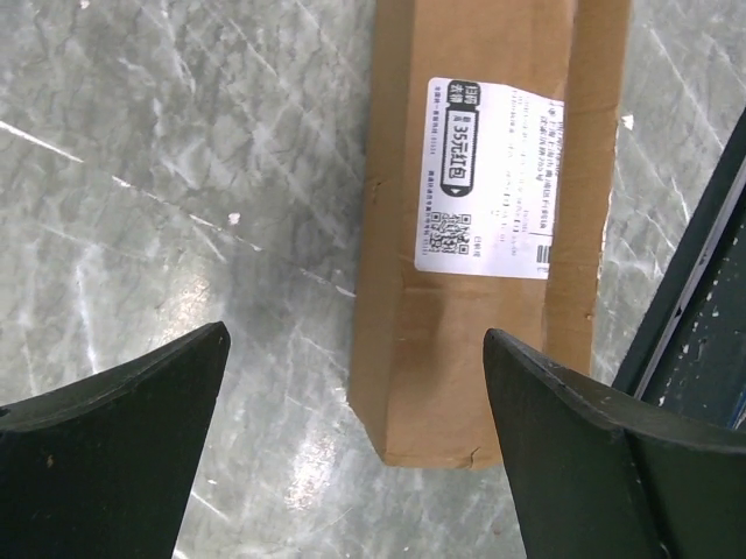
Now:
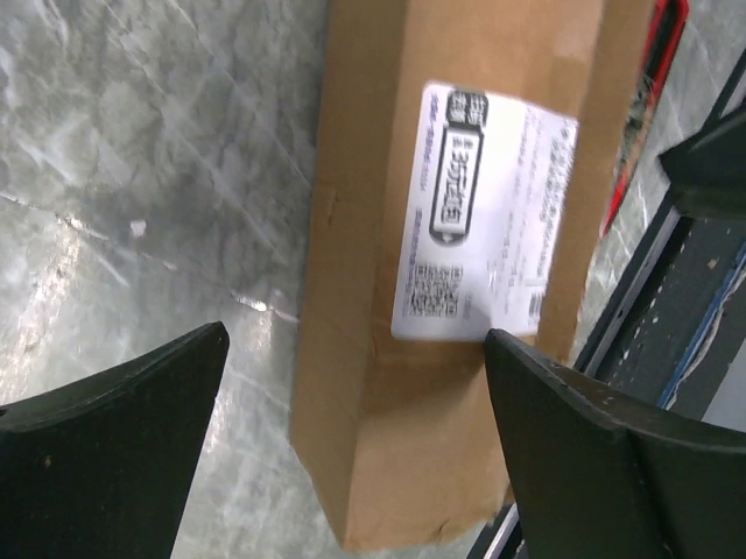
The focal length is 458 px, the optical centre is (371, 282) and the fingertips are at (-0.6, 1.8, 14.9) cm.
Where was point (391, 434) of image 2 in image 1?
[420, 356]
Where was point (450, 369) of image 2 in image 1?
[467, 300]
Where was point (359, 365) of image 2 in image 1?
[391, 296]
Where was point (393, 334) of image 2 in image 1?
[416, 267]
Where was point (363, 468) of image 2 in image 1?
[398, 387]
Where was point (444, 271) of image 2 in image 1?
[455, 216]
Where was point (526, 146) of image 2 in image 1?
[515, 118]
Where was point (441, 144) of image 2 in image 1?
[445, 120]
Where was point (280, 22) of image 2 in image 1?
[336, 67]
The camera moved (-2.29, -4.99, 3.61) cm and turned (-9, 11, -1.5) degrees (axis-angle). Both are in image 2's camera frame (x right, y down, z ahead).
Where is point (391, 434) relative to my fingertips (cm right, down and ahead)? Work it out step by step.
Same point in image 1: (420, 356)
Lens distortion: small
With the camera's turn undone = (420, 356) rotated by (9, -11, 1.5) degrees = (331, 283)
Disparity in y = 283 - 434 = -151 px
Pixels from centre = 283 - 282 = 1 px
Depth = (focal length × move down - pixels from centre × move ahead) / disparity = (458 × (-4.99) - 1 × 3.61) / (-151) = (-2285.42 - 3.61) / (-151) = -2289.03 / (-151) = 15.2 cm
Right of the camera = (x - centre x) × depth / focal length = (391 - 371) × 15.2 / 458 = 0.7 cm
Down from the camera = (y - centre y) × depth / focal length = (434 - 282) × 15.2 / 458 = 5.0 cm
From the fingertips = (right, down, depth) - fingertips = (0.7, 5.0, 15.2) - (-0.6, 1.8, 14.9) = (1.3, 3.2, 0.3) cm
Between the fingers? no
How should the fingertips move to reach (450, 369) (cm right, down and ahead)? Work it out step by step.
Same point in image 1: (467, 300)
Lens distortion: small
With the camera's turn undone = (467, 300) rotated by (9, -11, 1.5) degrees = (378, 229)
Disparity in y = 229 - 369 = -140 px
Pixels from centre = 229 - 282 = -53 px
Depth = (focal length × move down - pixels from centre × move ahead) / disparity = (458 × (-4.99) - (-53) × 3.61) / (-140) = (-2285.42 - (-191.33)) / (-140) = -2094.09 / (-140) = 15.0 cm
Right of the camera = (x - centre x) × depth / focal length = (450 - 371) × 15.0 / 458 = 2.6 cm
Down from the camera = (y - centre y) × depth / focal length = (369 - 282) × 15.0 / 458 = 2.8 cm
From the fingertips = (right, down, depth) - fingertips = (2.6, 2.8, 15.0) - (-0.6, 1.8, 14.9) = (3.2, 1.0, 0.1) cm
Between the fingers? maybe
